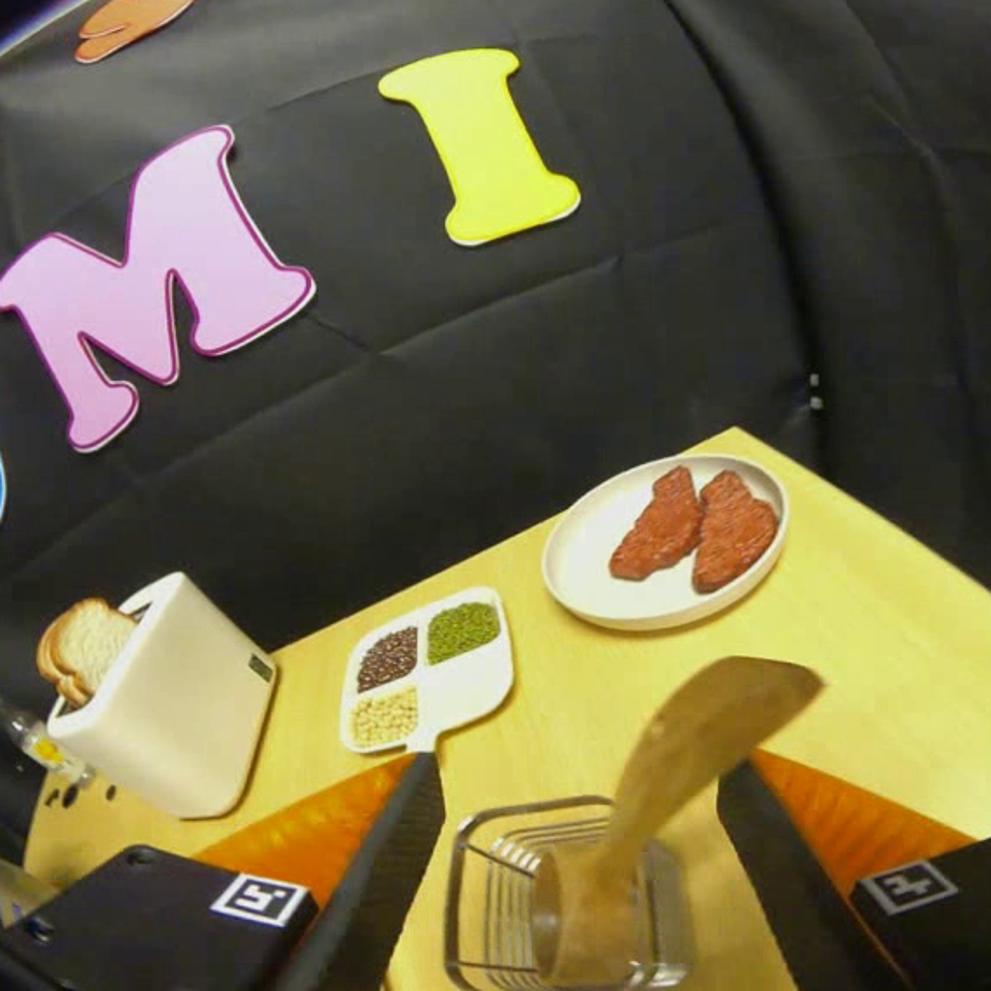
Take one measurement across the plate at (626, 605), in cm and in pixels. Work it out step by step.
Real size ≈ 21.1 cm
Opposite edges: (546, 583), (788, 503)
Apparent size = √((788 − 546)² + (583 − 503)²) = 255 px
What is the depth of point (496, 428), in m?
0.669
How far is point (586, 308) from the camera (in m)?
0.650
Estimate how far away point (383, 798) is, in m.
0.109
